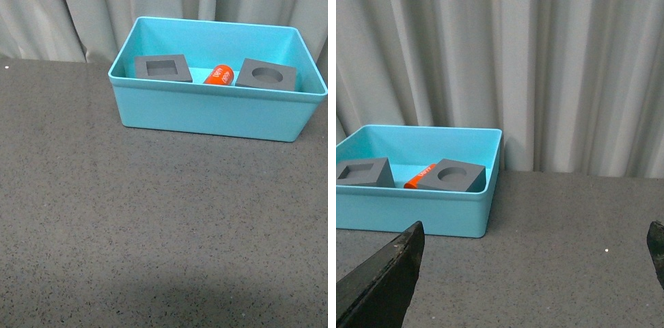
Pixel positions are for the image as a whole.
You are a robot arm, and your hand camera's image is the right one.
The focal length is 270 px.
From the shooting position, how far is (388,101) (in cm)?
60.3

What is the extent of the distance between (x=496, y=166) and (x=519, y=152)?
0.108 m

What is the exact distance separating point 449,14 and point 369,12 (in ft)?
0.532

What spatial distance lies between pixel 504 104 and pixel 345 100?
36.3 centimetres

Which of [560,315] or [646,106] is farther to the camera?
[646,106]

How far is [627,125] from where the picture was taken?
0.561 metres

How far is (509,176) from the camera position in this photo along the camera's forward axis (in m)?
0.621

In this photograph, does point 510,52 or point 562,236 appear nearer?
point 562,236

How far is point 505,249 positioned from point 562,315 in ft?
0.431

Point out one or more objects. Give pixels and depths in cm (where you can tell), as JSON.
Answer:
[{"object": "curtain", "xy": [596, 81], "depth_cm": 55.7}, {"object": "square-recess cube", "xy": [361, 172], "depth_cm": 51.2}, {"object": "round-recess cube", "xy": [452, 176], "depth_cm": 49.5}, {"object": "light-blue box", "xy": [404, 209], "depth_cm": 43.2}, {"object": "orange cylinder", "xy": [418, 177]}]

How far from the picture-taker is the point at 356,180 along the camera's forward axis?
0.463m

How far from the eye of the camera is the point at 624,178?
0.608m

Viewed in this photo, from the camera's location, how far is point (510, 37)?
50.5 cm

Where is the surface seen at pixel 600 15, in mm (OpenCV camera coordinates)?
(183, -270, 488)

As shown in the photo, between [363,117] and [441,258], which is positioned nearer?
[441,258]

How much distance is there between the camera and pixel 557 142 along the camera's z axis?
2.033 ft

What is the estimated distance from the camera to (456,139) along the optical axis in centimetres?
61.6

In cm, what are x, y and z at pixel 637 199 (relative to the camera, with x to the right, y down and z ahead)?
(27.7, 7.3, 53.9)
